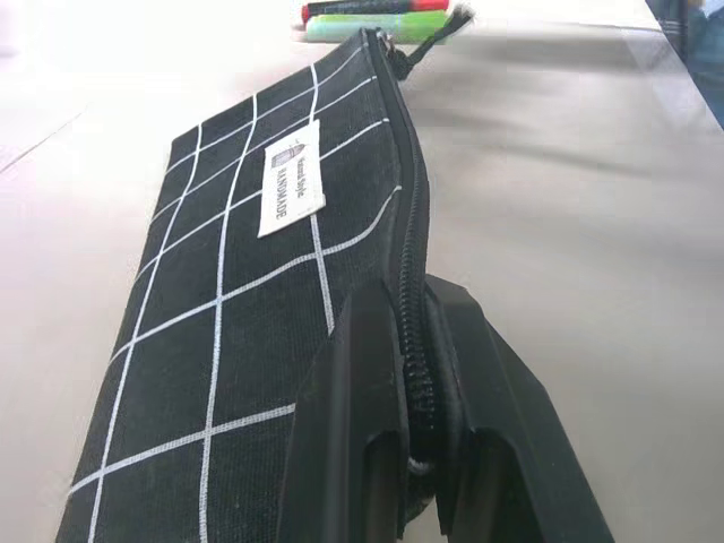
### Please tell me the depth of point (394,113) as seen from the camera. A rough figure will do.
6 inches.

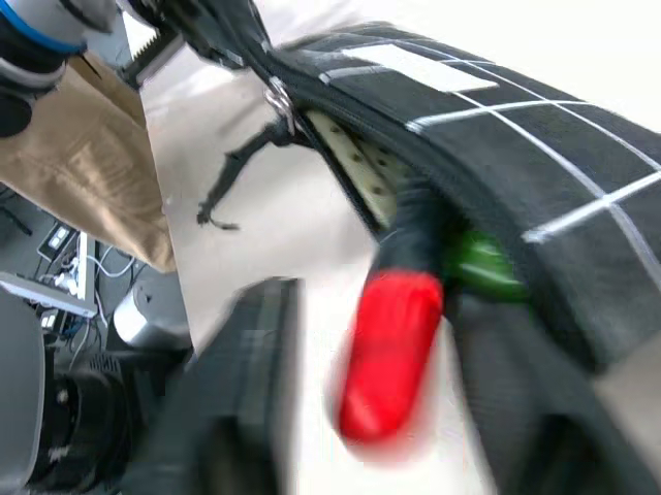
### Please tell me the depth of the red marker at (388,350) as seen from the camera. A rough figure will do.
3 inches.

